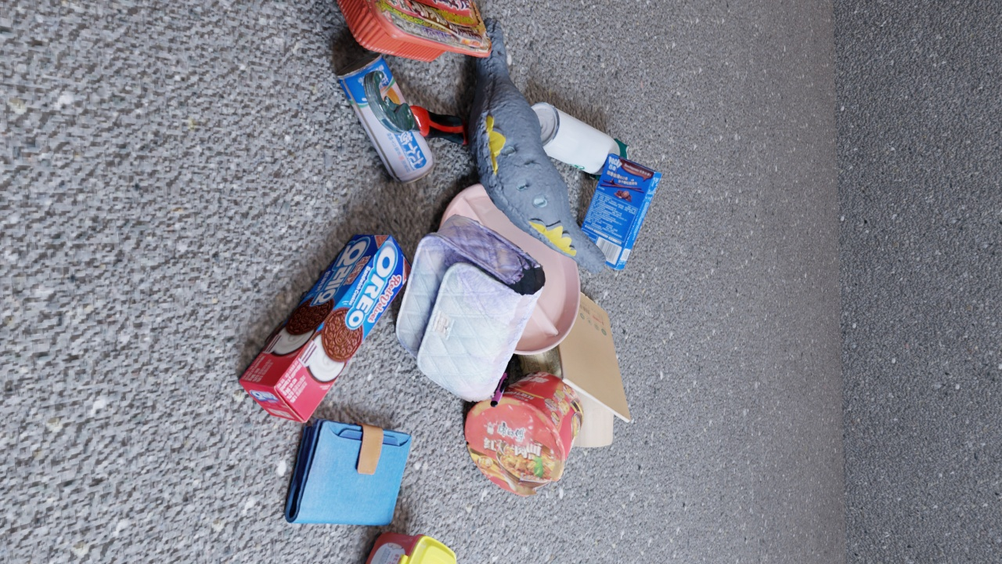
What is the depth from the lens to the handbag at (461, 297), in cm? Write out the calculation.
Edges: (496, 233), (428, 378)
Physical span parallel to the image plane: about 17.1 cm
Span in pixels = sqrt((496 - 428)^2 + (378 - 233)^2) = 160 px
Focal length: about 720 px
Depth = focal length * physical span / span in pixels = 720 * 17.1 / 160 = 77.0 cm
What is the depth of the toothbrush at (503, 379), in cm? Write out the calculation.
Edges: (515, 357), (490, 405)
Physical span parallel to the image plane: about 6.8 cm
Span in pixels = sqrt((515 - 490)^2 + (405 - 357)^2) = 54 px
Depth = focal length * physical span / span in pixels = 720 * 6.8 / 54 = 90.7 cm
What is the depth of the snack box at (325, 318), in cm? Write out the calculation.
Edges: (393, 238), (264, 411)
Physical span parallel to the image plane: about 21.5 cm
Span in pixels = sqrt((393 - 264)^2 + (411 - 238)^2) = 216 px
Depth = focal length * physical span / span in pixels = 720 * 21.5 / 216 = 71.7 cm
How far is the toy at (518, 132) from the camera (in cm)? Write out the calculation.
Edges: (485, 19), (600, 272)
Physical span parallel to the image plane: about 34.9 cm
Span in pixels = sqrt((600 - 485)^2 + (272 - 19)^2) = 278 px
Depth = focal length * physical span / span in pixels = 720 * 34.9 / 278 = 90.4 cm
